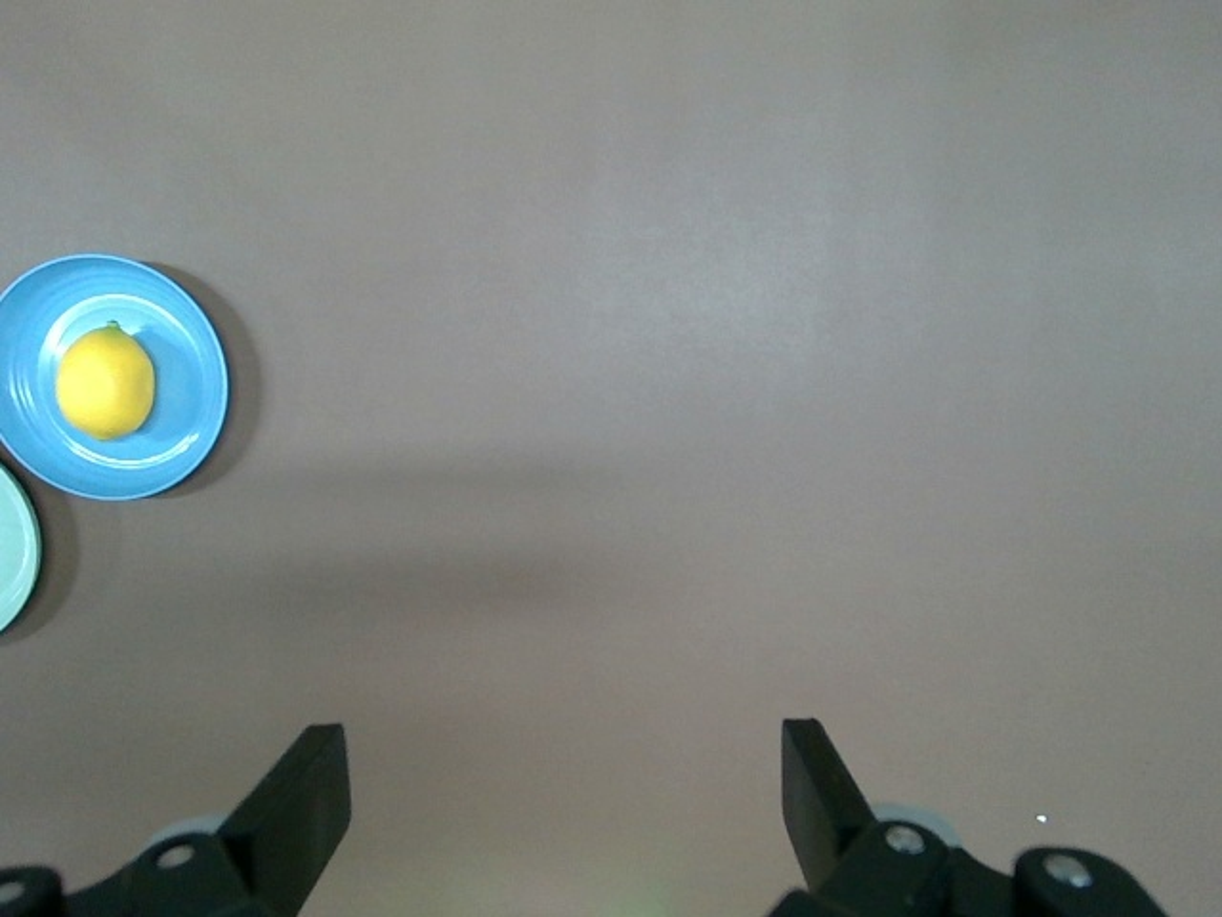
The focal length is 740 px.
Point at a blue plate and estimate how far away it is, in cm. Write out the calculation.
Pixel: (73, 295)
Edges: (113, 256), (113, 499)
Apparent span = 499 - 256 = 243 px
True span ≈ 19.7 cm
Distance from the camera = focal length × true span / apparent span = 740 × 19.7 / 243 = 60.0 cm
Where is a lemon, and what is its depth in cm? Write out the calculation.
Pixel: (104, 381)
Edges: (69, 422), (142, 349)
Apparent span = √((142 - 69)² + (422 - 349)²) = 103 px
True span ≈ 7.7 cm
Distance from the camera = focal length × true span / apparent span = 740 × 7.7 / 103 = 55.3 cm
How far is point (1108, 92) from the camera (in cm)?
59.2
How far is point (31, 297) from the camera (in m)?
0.588
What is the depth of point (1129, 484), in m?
0.638
